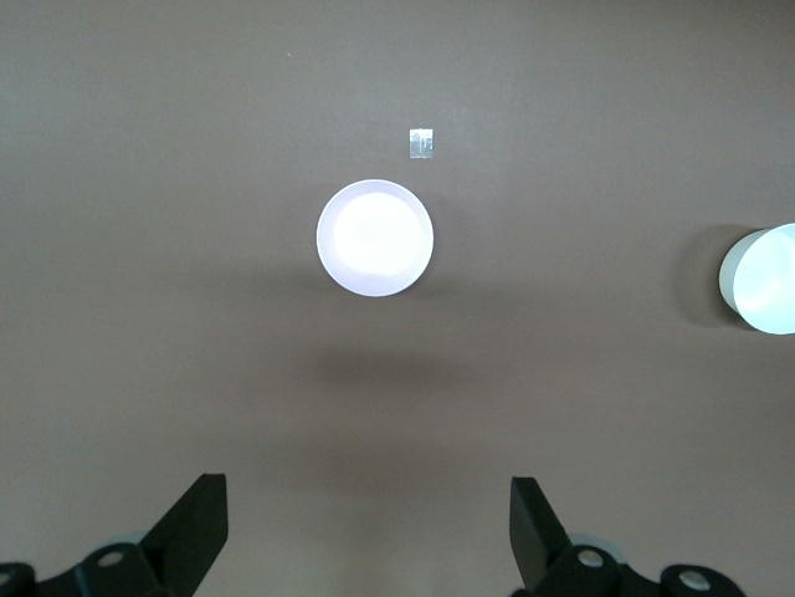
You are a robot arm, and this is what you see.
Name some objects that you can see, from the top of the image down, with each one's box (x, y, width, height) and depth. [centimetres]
1. small silver square: [410, 128, 24, 31], 50.9 cm
2. white round plate: [317, 179, 117, 118], 52.8 cm

